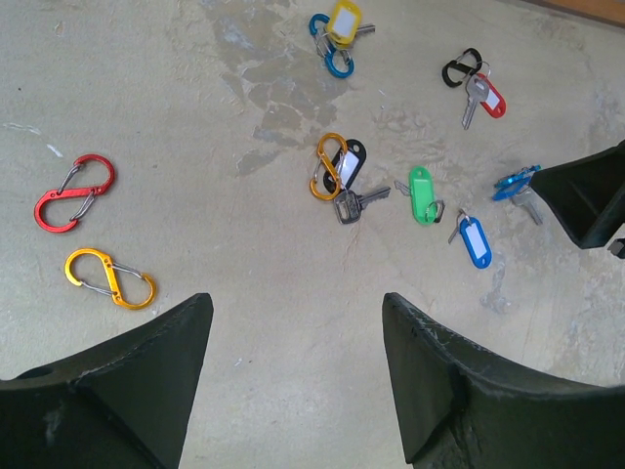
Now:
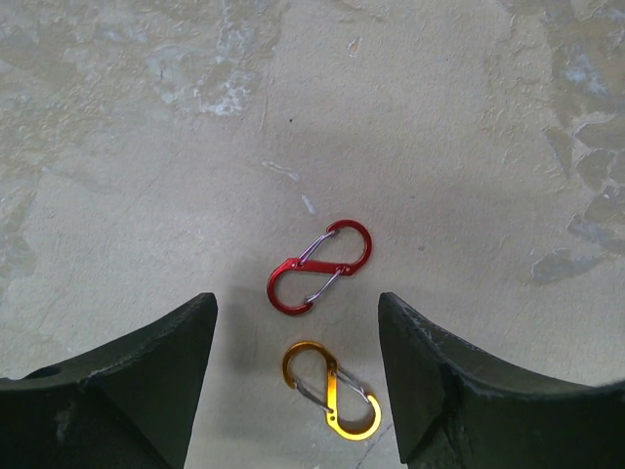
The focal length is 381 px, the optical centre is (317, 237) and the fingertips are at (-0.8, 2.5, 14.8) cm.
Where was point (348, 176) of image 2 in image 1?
[82, 125]
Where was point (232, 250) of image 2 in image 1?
out of view
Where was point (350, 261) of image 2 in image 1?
[100, 184]
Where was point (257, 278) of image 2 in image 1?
[25, 214]
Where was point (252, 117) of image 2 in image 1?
out of view
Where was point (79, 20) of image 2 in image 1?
out of view
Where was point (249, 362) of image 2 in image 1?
[37, 279]
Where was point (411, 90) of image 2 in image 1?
[117, 57]
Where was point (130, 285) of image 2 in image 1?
out of view
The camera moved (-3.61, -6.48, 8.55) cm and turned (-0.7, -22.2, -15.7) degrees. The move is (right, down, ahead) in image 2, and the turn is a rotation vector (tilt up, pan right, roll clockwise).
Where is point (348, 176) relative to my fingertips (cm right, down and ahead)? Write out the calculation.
Same point in image 1: (82, 125)
Lens distortion: small
Corrected for the turn = (82, 125) rotated by (0.7, 22.2, 15.7) degrees = (284, 101)
Shift in y = 101 − 176 = -75 px
Pixels from centre = 101 − 237 = -136 px
Depth = (focal length × move down − pixels from centre × move ahead) / shift = (381 × (-6.48) − (-136) × 8.55) / (-75) = (-2468.88 − (-1162.8)) / (-75) = -1306.08 / (-75) = 17.4 cm
Right of the camera = (x − centre x) × depth / focal length = (348 − 317) × 17.4 / 381 = 1.4 cm
Down from the camera = (y − centre y) × depth / focal length = (176 − 237) × 17.4 / 381 = -2.8 cm
Offset = (right, down, depth) − fingertips = (1.4, -2.8, 17.4) − (-0.8, 2.5, 14.8) = (2.2, -5.3, 2.6) cm
Between the fingers? no
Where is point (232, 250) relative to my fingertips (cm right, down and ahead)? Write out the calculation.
Same point in image 1: out of view, so can't triangulate
Depth ≈ 16.6 cm
Right of the camera = (x − centre x) × depth / focal length = (232 − 317) × 16.6 / 381 = -3.7 cm
Down from the camera = (y − centre y) × depth / focal length = (250 − 237) × 16.6 / 381 = 0.6 cm
Offset = (right, down, depth) − fingertips = (-3.7, 0.6, 16.6) − (-0.8, 2.5, 14.8) = (-2.9, -1.9, 1.8) cm
Between the fingers? no
